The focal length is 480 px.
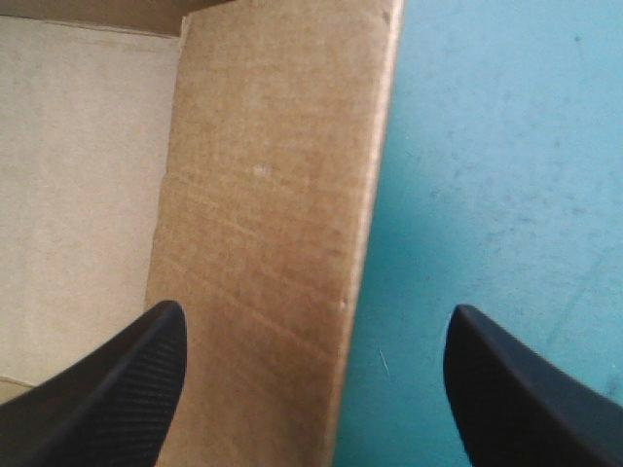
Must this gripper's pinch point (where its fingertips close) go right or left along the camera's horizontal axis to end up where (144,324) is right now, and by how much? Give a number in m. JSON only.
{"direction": "left", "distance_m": 0.037}

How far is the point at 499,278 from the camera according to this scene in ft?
0.68

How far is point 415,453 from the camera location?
216 millimetres

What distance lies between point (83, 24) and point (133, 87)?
37 millimetres

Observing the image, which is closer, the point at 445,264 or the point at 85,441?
the point at 85,441

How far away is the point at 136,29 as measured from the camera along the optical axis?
0.22m

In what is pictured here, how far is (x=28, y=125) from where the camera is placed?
230 millimetres

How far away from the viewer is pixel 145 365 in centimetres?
9.6

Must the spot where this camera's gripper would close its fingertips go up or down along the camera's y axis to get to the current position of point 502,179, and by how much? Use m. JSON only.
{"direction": "up", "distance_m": 0.045}

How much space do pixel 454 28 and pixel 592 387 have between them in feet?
0.53

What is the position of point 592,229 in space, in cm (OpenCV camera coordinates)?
(11.6, 0.7, 19.9)

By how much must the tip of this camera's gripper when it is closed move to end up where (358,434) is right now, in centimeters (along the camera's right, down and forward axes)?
(2.1, 6.9, 9.7)

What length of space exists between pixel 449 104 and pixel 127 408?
0.17 metres

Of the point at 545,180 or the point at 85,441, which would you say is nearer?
the point at 85,441

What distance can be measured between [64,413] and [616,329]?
208 millimetres

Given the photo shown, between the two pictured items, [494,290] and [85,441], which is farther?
[494,290]

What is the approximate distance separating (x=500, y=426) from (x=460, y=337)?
2.2 centimetres

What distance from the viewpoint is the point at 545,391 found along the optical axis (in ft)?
0.27

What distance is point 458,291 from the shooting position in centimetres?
20.8

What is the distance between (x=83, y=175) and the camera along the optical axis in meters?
0.23

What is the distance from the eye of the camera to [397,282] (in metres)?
0.21

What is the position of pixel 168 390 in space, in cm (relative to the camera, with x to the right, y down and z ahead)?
(-3.2, 4.1, 11.0)

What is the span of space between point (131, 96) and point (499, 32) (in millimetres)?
163

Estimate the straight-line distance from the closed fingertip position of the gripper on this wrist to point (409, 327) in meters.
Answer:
0.10

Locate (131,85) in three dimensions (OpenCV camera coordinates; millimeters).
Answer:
(-82, -58, 222)
